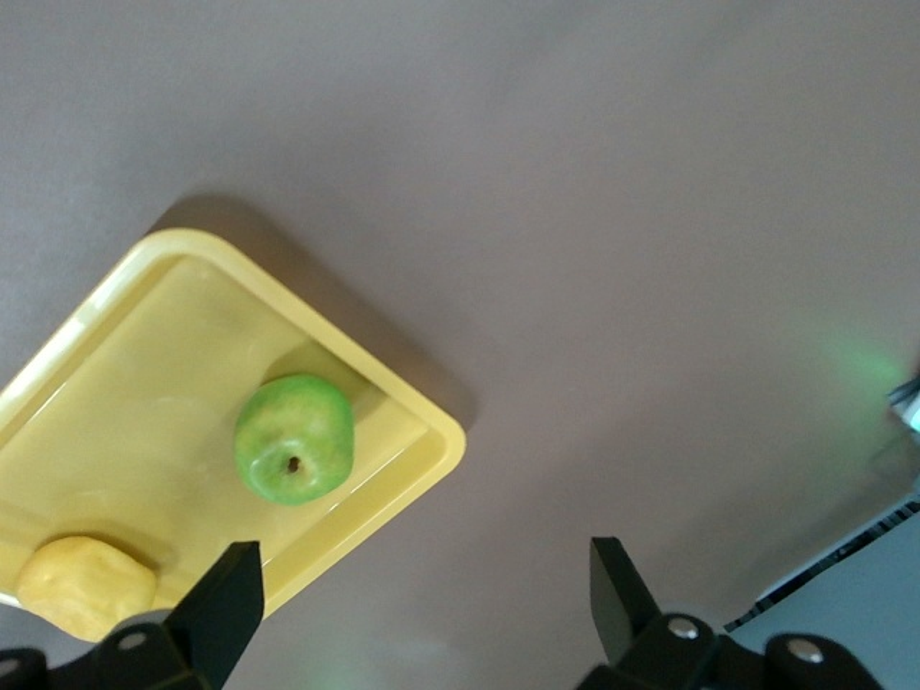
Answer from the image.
* **the potato end-to-end length:** 82 millimeters
* **breadth of the small round bright green apple:** 71 millimeters
* **closest between the small round bright green apple and the potato:** the small round bright green apple
* **Distance (the small round bright green apple at [295, 424], the potato at [78, 582]):** 215 millimeters
* **camera depth of the tray:** 373 millimeters
